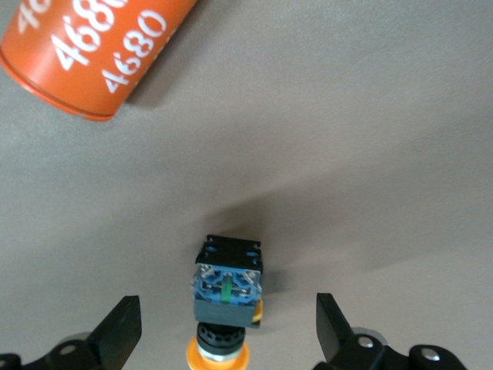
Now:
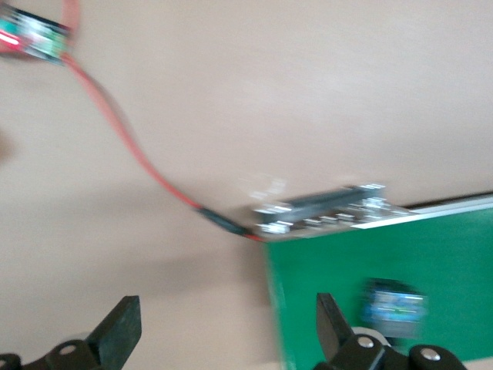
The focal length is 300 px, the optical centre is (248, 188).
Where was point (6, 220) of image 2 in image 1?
[274, 118]
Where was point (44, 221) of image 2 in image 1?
[348, 104]
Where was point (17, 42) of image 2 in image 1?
out of view
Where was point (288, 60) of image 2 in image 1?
out of view
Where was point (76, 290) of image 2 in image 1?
[409, 228]
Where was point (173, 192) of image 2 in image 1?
out of view
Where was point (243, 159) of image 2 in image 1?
out of view
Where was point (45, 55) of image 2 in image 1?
out of view
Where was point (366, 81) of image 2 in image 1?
out of view
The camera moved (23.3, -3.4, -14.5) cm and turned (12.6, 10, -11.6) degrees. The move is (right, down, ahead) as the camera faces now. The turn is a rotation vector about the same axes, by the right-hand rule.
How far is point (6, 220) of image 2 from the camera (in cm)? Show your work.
Same point in image 1: (274, 118)
Lens distortion: small
With the camera's turn undone = (274, 118) rotated by (-12.6, -10, 11.6) degrees = (228, 186)
Parallax in x = 228 - 6 = 222 px
Pixels from centre = 228 - 248 = -20 px
Depth = (focal length * move right - pixels from centre * move ahead) / parallax = (300 * 23.3 - (-20) * (-14.5)) / 222 = (6990 - 290) / 222 = 6700 / 222 = 30.2 cm
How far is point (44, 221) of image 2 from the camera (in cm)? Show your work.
Same point in image 1: (348, 104)
Lens distortion: small
With the camera's turn undone = (348, 104) rotated by (-12.6, -10, 11.6) degrees = (298, 189)
Parallax in x = 298 - 44 = 254 px
Pixels from centre = 298 - 248 = 50 px
Depth = (focal length * move right - pixels from centre * move ahead) / parallax = (300 * 23.3 - 50 * (-14.5)) / 254 = (6990 - (-725)) / 254 = 7715 / 254 = 30.4 cm
